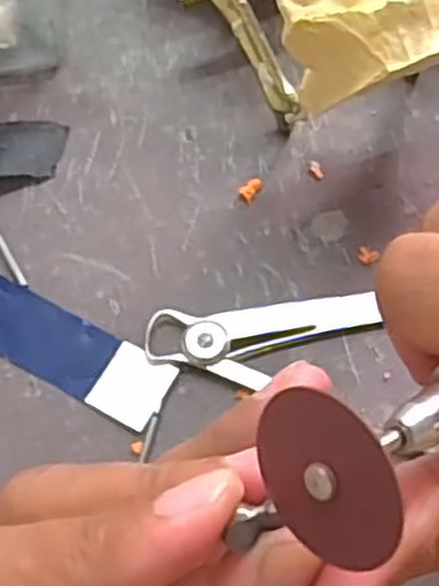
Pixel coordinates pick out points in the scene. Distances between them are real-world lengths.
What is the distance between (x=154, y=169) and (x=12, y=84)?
0.060 m

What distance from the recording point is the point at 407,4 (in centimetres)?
19.5

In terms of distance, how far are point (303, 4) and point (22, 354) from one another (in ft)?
0.406

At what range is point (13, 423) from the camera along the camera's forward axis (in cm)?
23.5

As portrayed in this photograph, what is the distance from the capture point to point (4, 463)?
0.231m

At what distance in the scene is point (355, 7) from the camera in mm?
202

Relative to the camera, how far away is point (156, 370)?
0.236 m

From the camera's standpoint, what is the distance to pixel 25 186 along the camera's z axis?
0.268 m

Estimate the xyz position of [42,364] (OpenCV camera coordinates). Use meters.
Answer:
(-0.050, 0.020, 0.242)

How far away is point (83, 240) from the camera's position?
0.258m

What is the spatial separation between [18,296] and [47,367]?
0.024 metres

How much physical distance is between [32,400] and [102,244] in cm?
5.2

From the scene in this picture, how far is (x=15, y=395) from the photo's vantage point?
239 mm

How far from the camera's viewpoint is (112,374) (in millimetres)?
238

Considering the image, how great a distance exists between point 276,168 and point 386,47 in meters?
0.072

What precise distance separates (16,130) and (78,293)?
61 mm

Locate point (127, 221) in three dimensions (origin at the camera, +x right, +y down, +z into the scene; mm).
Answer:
(-28, -22, 261)

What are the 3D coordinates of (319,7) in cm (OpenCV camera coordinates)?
(2.5, -7.1, 20.8)
